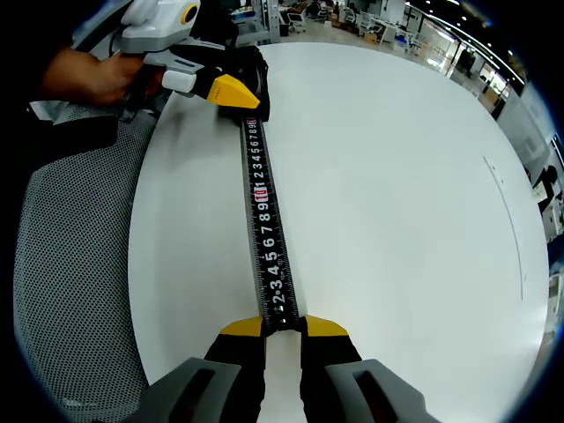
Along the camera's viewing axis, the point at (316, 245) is 0.144 metres out.
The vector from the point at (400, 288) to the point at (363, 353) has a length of 0.063 metres.
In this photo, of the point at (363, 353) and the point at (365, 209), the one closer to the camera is the point at (363, 353).
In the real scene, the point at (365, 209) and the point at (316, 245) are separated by 0.055 metres, point to point.
